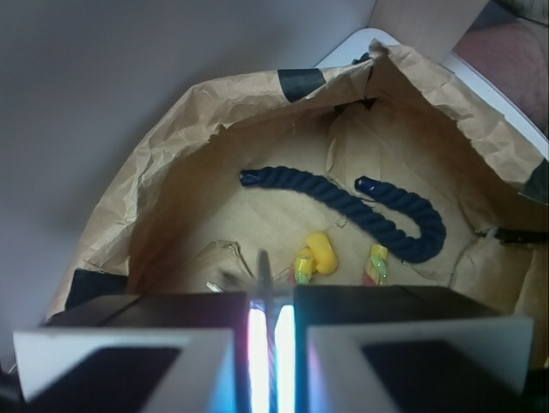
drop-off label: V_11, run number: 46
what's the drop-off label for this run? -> The drop-off label is V_11.
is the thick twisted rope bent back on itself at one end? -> Yes, it curves round into a hook shape at one end.
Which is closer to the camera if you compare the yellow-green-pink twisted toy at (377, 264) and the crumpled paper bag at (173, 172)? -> The crumpled paper bag
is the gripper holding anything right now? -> no, nothing that can be seen
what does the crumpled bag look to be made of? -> brown paper
